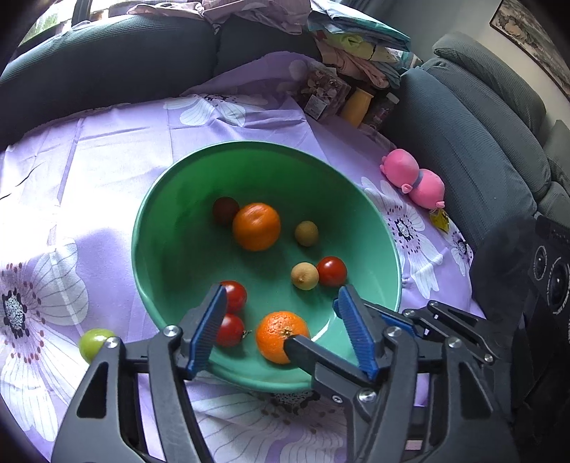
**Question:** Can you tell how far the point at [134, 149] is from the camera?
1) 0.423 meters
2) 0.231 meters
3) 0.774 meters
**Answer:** 2)

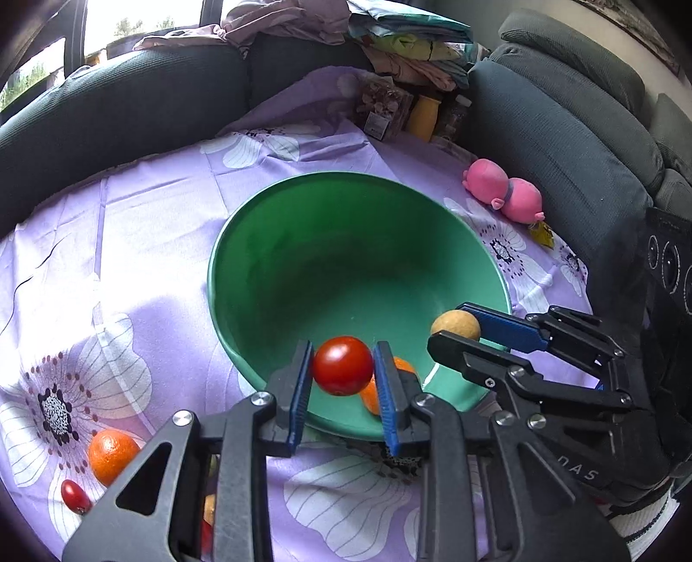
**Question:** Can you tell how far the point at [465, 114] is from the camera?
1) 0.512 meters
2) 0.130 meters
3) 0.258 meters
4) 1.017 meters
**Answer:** 1)

